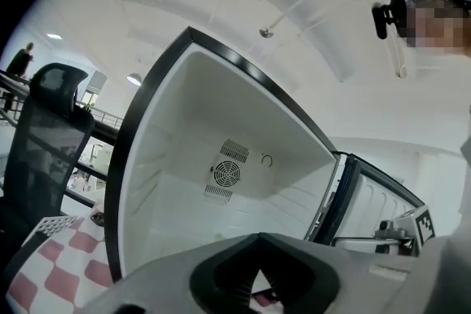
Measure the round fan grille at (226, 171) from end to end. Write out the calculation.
Physical span ≈ 8.6 cm
Edge pixels: (226, 161), (226, 187)
Span in pixels = 187 - 161 = 26 px
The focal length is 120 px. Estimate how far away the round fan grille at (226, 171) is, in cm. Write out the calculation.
Depth = focal length · physical span / span in pixels = 120 · 8.6 / 26 = 39.7 cm
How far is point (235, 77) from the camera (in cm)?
14.2
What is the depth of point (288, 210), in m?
0.376
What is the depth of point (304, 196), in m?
0.343
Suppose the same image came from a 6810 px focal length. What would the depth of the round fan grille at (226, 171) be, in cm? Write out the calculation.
Depth = focal length · physical span / span in pixels = 6810 · 8.6 / 26 = 2252.5 cm
